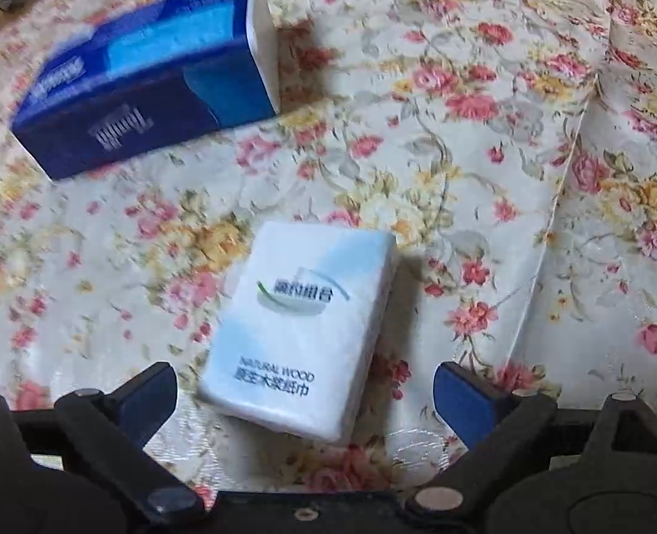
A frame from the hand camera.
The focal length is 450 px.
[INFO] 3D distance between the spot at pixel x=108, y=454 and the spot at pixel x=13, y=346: 0.175 m
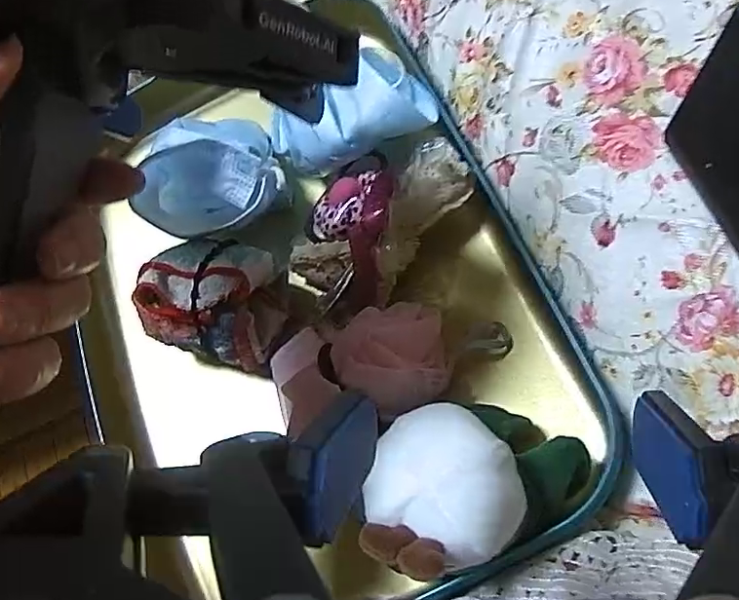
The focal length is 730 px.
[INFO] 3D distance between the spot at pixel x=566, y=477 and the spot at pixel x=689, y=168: 0.115 m
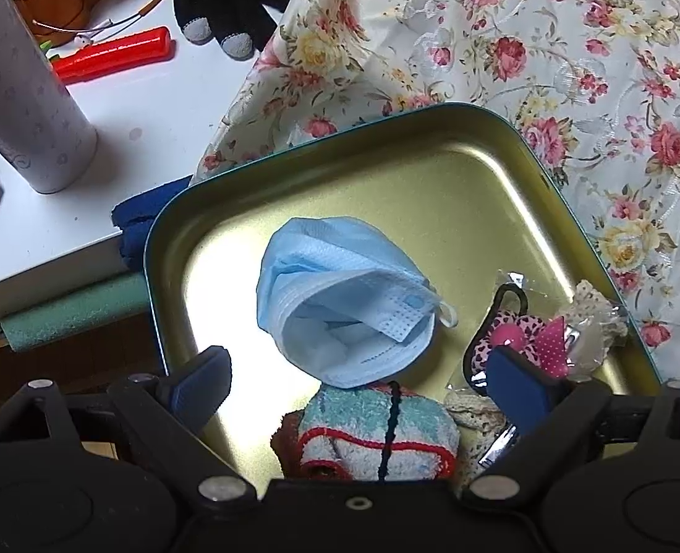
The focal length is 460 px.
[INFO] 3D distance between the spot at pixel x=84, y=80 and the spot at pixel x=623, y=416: 0.387 m
